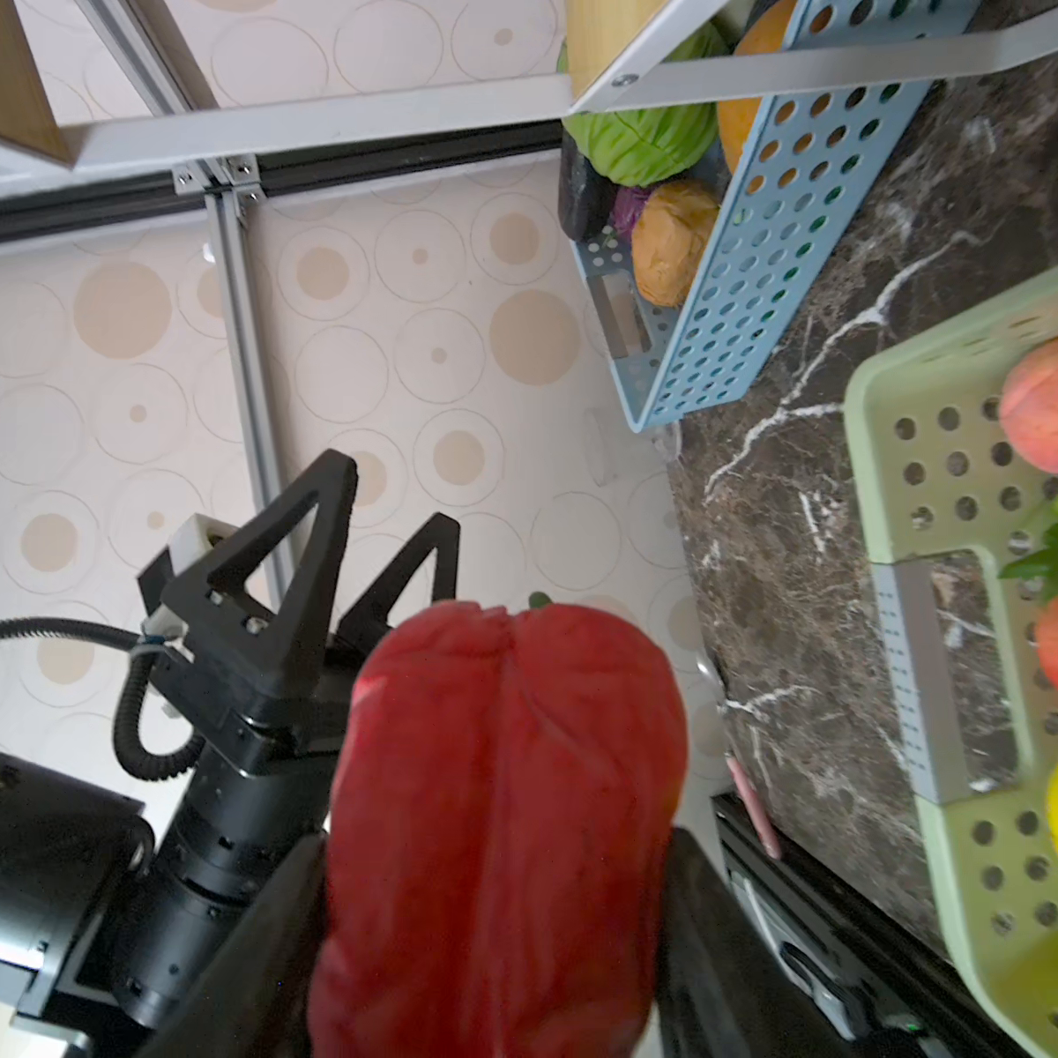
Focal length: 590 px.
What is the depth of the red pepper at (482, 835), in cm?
7.9
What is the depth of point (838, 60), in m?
0.20
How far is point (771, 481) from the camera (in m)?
0.42
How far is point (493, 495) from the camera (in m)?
0.66
